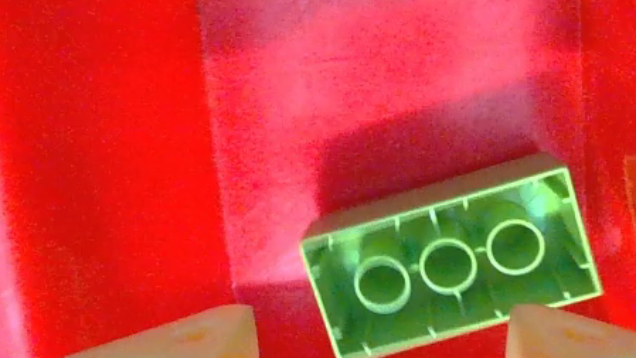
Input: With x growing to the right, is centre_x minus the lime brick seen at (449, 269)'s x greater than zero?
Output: no
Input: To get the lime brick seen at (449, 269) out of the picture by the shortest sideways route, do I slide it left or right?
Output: right
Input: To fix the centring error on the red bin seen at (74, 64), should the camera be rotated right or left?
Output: left
